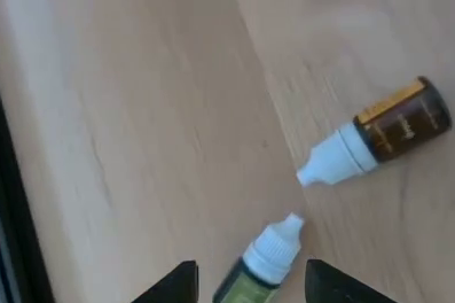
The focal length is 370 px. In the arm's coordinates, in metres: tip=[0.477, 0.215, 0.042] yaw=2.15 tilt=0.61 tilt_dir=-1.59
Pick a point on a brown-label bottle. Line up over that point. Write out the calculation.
Brown-label bottle: pixel (375, 134)
Spot straight below the gripper: (282, 259)
Error right in the image ≈ 0.031 m
Error up in the image ≈ 0.042 m
Image right, in the arm's axes = (cos(yaw), sin(yaw)) = (cos(2.15), sin(2.15)) = (-0.547, 0.837)
Image up, in the arm's axes = (-sin(yaw), cos(yaw)) = (-0.837, -0.547)
Move = error right · image right + error up · image up = 0.031 · (-0.547, 0.837) + 0.042 · (-0.837, -0.547) = (-0.052, 0.003) m
Goal = tip + move = (0.477, 0.215) + (-0.052, 0.003) = (0.425, 0.218) m
Distance to move = √((-0.052)² + 0.003²) = 0.052 m
Already lined up (within 0.02 m)? 0.052 ≥ 0.02, so no
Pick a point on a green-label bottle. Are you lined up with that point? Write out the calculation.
Green-label bottle: pixel (258, 273)
Spot straight below the gripper: (282, 259)
Error right in the image ≈ -0.009 m
Error up in the image ≈ -0.005 m
Image right, in the arm's axes = (cos(yaw), sin(yaw)) = (cos(2.15), sin(2.15)) = (-0.547, 0.837)
Image up, in the arm's axes = (-sin(yaw), cos(yaw)) = (-0.837, -0.547)
Move = error right · image right + error up · image up = -0.009 · (-0.547, 0.837) + (-0.005) · (-0.837, -0.547) = (0.009, -0.005) m
Goal = tip + move = (0.477, 0.215) + (0.009, -0.005) = (0.486, 0.210) m
Distance to move = √(0.009² + (-0.005)²) = 0.010 m
Lined up (within 0.02 m)? 0.010 < 0.02, so yes
